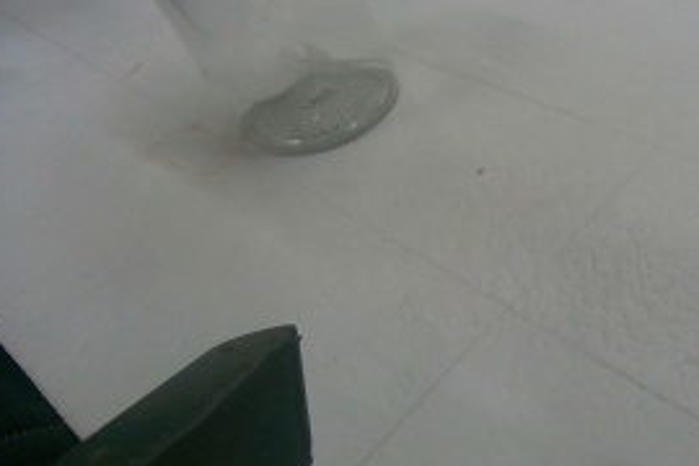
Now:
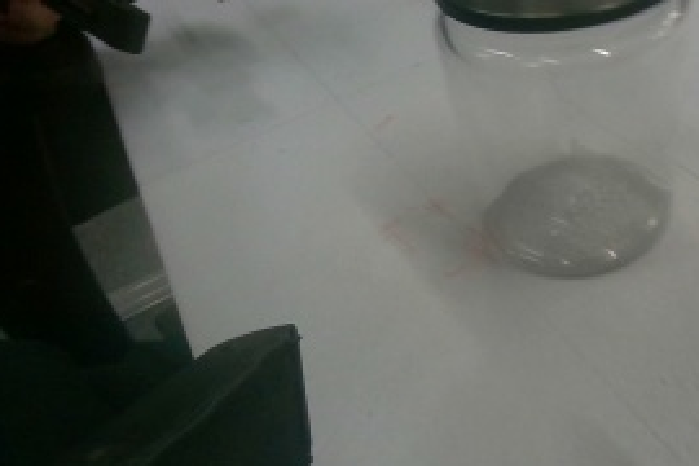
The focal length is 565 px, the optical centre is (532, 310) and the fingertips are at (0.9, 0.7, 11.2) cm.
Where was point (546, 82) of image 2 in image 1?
out of view
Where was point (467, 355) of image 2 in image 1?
[234, 227]
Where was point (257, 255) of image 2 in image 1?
[15, 200]
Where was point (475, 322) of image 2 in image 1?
[238, 202]
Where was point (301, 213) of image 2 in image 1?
[58, 158]
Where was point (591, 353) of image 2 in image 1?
[340, 200]
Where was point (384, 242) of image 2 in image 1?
[146, 162]
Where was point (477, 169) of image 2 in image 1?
[227, 88]
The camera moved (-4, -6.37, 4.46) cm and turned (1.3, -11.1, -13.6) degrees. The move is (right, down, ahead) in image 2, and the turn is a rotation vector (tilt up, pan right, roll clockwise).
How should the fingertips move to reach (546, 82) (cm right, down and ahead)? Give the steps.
Match in image 1: out of view, so can't triangulate
Estimated depth ≈ 19.3 cm
Right of the camera = (x - centre x) * depth / focal length = (546 - 532) * 19.3 / 565 = 0.5 cm
Down from the camera = (y - centre y) * depth / focal length = (82 - 310) * 19.3 / 565 = -7.8 cm
From the fingertips = (right, down, depth) - fingertips = (0.5, -7.8, 19.3) - (0.9, 0.7, 11.2) = (-0.4, -8.5, 8.1) cm
Would the fingertips close on that exact spot? no
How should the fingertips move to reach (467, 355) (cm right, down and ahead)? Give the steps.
Match in image 1: (234, 227)
Lens distortion: small
Corrected for the turn = (234, 227) rotated by (-1.3, 11.1, 13.6) degrees = (386, 195)
Shift in y = 195 - 355 = -160 px
Pixels from centre = 195 - 310 = -115 px
Depth = (focal length * move down - pixels from centre * move ahead) / shift = (565 * (-6.37) - (-115) * 4.46) / (-160) = (-3599.05 - (-512.9)) / (-160) = -3086.15 / (-160) = 19.3 cm
Right of the camera = (x - centre x) * depth / focal length = (467 - 532) * 19.3 / 565 = -2.2 cm
Down from the camera = (y - centre y) * depth / focal length = (355 - 310) * 19.3 / 565 = 1.5 cm
From the fingertips = (right, down, depth) - fingertips = (-2.2, 1.5, 19.3) - (0.9, 0.7, 11.2) = (-3.1, 0.8, 8.1) cm
Would the fingertips close on that exact spot? no
